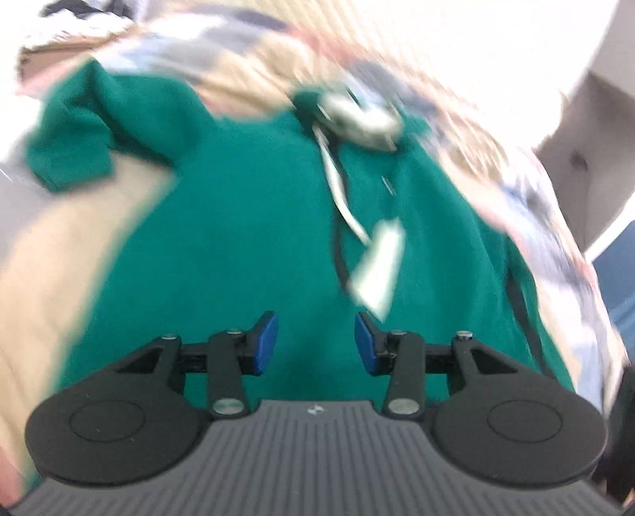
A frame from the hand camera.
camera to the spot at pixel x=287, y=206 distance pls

29.3 centimetres

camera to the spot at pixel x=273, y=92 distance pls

52.9 centimetres

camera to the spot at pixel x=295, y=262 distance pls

26.7 centimetres

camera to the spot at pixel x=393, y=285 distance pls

27.9 centimetres

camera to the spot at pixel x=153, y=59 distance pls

50.3 centimetres

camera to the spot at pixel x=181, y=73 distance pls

49.5 centimetres

